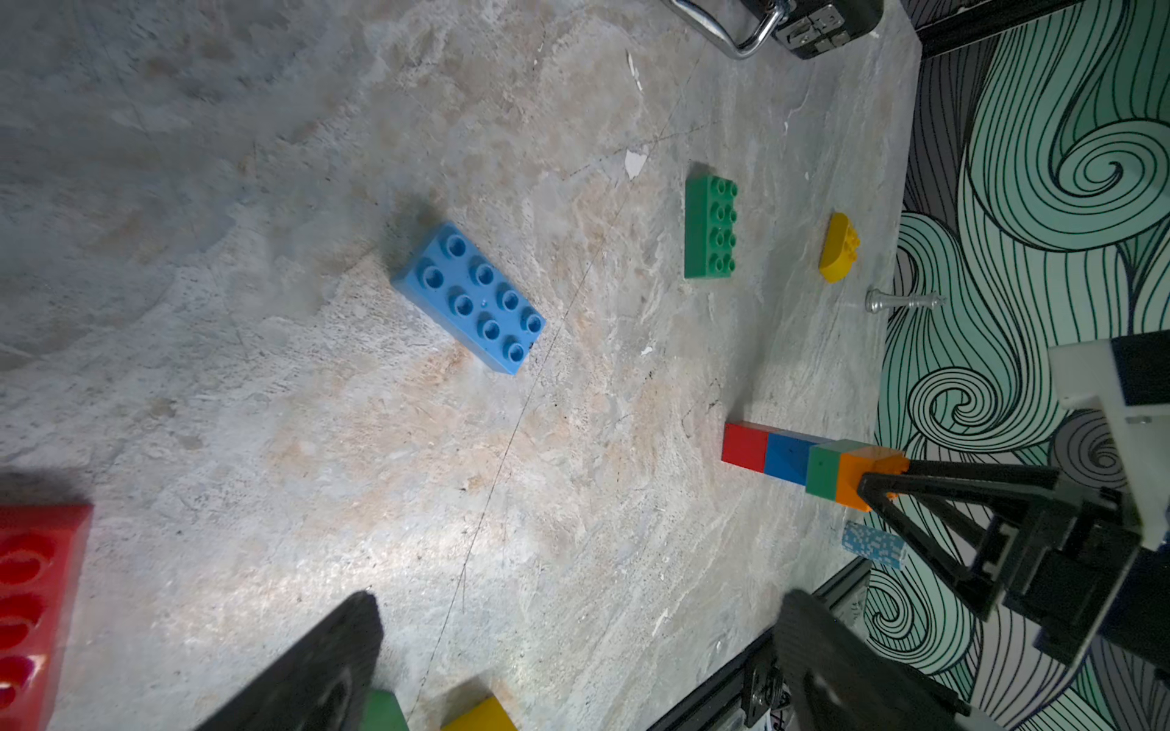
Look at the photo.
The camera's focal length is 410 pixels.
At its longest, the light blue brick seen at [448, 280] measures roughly 2.5 inches.
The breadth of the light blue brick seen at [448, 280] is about 1.3 inches.
